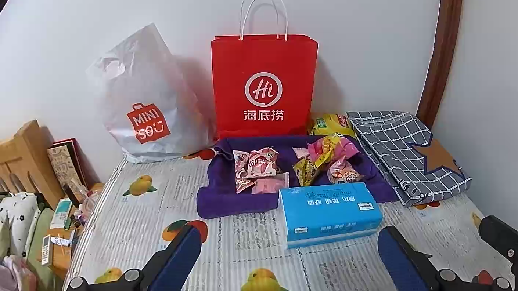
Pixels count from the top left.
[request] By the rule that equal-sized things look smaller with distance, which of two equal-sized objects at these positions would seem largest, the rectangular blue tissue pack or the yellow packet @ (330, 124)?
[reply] The rectangular blue tissue pack
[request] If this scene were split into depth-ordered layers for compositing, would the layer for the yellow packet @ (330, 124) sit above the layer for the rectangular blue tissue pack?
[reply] No
